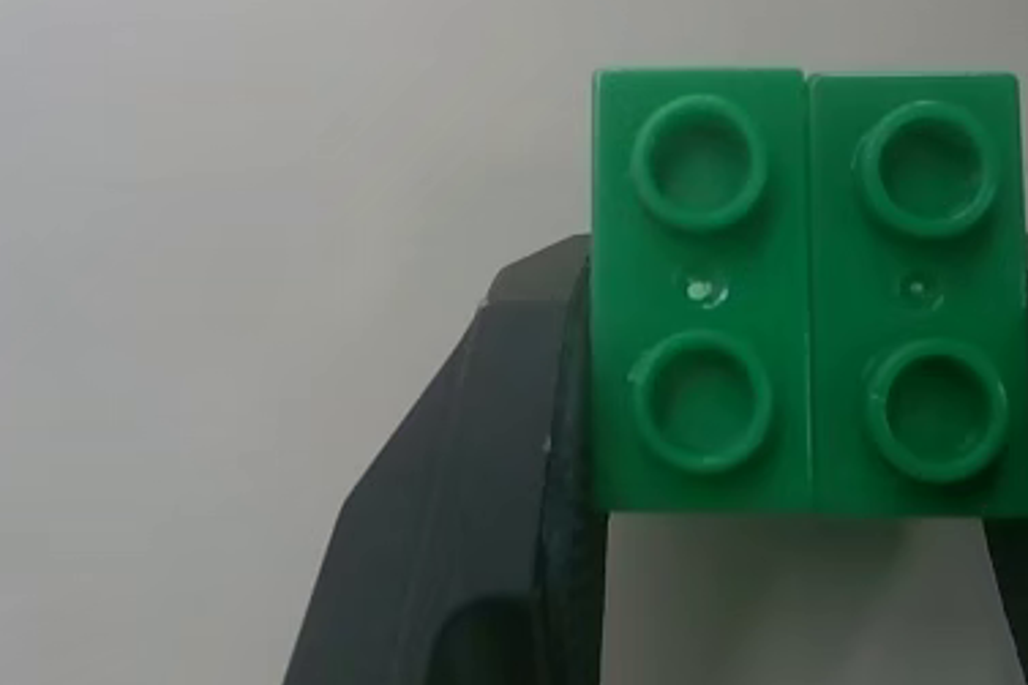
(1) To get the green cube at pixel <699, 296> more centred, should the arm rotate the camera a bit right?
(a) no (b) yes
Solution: (b) yes
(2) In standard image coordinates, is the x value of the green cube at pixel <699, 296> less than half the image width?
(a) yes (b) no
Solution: (b) no
